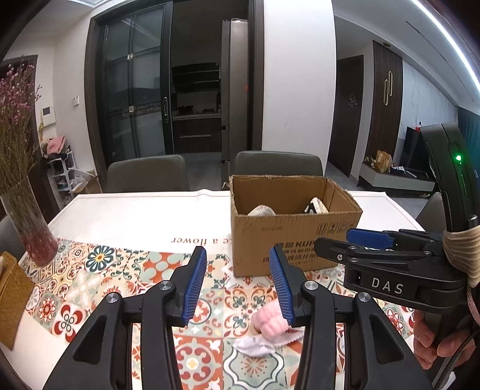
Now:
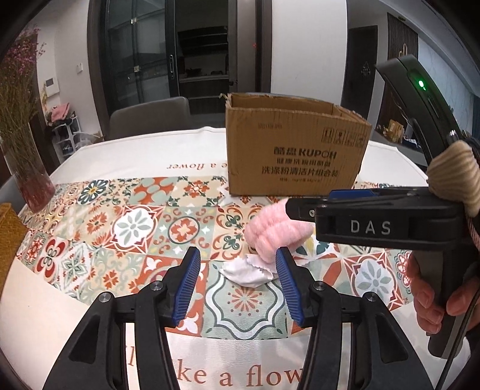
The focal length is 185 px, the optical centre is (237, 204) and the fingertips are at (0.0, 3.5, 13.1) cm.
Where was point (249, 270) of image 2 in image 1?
[256, 346]
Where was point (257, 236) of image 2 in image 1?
[262, 324]
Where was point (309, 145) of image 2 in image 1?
[305, 238]
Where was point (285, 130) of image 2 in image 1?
[285, 230]
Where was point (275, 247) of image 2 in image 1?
[276, 333]
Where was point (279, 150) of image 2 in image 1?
[279, 245]
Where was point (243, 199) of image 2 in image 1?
[245, 280]
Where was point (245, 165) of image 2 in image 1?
[248, 257]
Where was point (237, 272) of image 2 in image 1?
[247, 348]
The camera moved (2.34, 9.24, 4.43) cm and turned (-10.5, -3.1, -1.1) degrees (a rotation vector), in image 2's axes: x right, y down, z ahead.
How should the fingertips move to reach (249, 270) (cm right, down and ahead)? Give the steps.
In image 1: (256, 346)
Lens distortion: too large to triangulate
Depth by eye ≈ 19.8 cm
Right of the camera ≈ 1.3 cm
Down from the camera ≈ 7.4 cm
Offset = (right, down, depth) - fingertips = (1.3, 7.4, 19.8) - (0.0, 3.5, 13.1) = (1.3, 3.9, 6.7) cm
Between the fingers? no
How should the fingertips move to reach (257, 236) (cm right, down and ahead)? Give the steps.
In image 1: (262, 324)
Lens distortion: too large to triangulate
Depth by eye ≈ 19.9 cm
Right of the camera = (x - centre x) × depth / focal length = (257 - 237) × 19.9 / 185 = 2.2 cm
Down from the camera = (y - centre y) × depth / focal length = (236 - 204) × 19.9 / 185 = 3.4 cm
Offset = (right, down, depth) - fingertips = (2.2, 3.4, 19.9) - (0.0, 3.5, 13.1) = (2.2, -0.1, 6.8) cm
Between the fingers? no
